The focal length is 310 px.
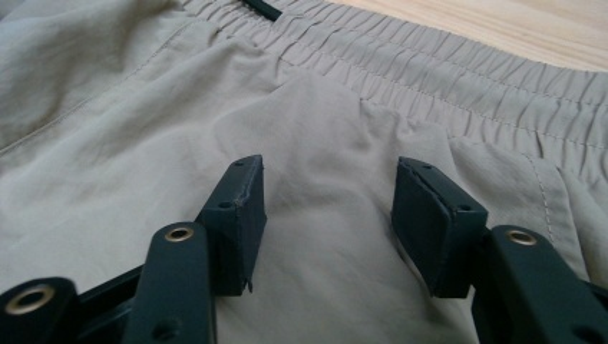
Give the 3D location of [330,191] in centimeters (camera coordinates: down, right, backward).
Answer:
(0.7, 0.9, -10.5)

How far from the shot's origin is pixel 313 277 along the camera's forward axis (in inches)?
3.51

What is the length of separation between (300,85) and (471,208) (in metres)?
0.101

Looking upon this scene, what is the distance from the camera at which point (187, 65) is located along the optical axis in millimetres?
159

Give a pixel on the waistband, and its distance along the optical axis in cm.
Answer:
(445, 65), 14.1 cm

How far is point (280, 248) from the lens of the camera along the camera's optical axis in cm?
9.5

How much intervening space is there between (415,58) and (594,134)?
7.5 centimetres

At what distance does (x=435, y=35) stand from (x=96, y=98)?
16.9cm

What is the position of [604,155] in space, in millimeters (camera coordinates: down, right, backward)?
(-5, 100, -103)

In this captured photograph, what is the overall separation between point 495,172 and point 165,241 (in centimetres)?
10.4

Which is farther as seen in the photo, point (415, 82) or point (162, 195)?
point (415, 82)

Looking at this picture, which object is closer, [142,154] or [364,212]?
[364,212]

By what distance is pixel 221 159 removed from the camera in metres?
0.123

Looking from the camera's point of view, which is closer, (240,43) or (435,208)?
(435,208)

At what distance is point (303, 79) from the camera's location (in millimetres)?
151

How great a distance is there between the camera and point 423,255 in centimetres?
7.9

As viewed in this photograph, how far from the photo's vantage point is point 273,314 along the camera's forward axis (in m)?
0.086

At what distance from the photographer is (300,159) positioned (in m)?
0.117
